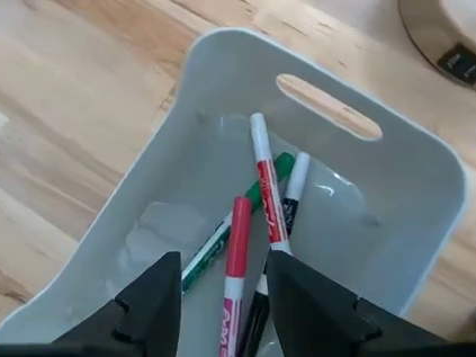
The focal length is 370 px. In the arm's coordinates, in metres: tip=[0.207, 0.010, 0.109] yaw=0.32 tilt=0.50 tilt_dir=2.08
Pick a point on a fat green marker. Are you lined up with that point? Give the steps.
Fat green marker: pixel (215, 243)
Going straight down, the gripper lands at: (230, 258)
Offset right in the picture ≈ -0.010 m
Offset up in the picture ≈ 0.009 m
Picture right, in the arm's axes = (cos(yaw), sin(yaw)) = (cos(0.32), sin(0.32)) = (0.949, 0.315)
Picture up, in the arm's axes = (-sin(yaw), cos(yaw)) = (-0.315, 0.949)
Move = offset right · picture right + offset up · picture up = -0.010 · (0.949, 0.315) + 0.009 · (-0.315, 0.949) = (-0.012, 0.005) m
Target = tip + move = (0.207, 0.010) + (-0.012, 0.005) = (0.195, 0.015) m
Distance to move = √((-0.012)² + 0.005²) = 0.013 m
Lined up (within 0.02 m)? 0.013 < 0.02, so yes
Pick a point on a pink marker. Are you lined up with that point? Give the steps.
Pink marker: pixel (243, 204)
Going straight down, the gripper lands at: (230, 258)
Offset right in the picture ≈ 0.008 m
Offset up in the picture ≈ 0.032 m
Picture right, in the arm's axes = (cos(yaw), sin(yaw)) = (cos(0.32), sin(0.32)) = (0.949, 0.315)
Picture up, in the arm's axes = (-sin(yaw), cos(yaw)) = (-0.315, 0.949)
Move = offset right · picture right + offset up · picture up = 0.008 · (0.949, 0.315) + 0.032 · (-0.315, 0.949) = (-0.002, 0.033) m
Target = tip + move = (0.207, 0.010) + (-0.002, 0.033) = (0.205, 0.043) m
Distance to move = √((-0.002)² + 0.033²) = 0.033 m
Lined up (within 0.02 m)? 0.033 ≥ 0.02, so no
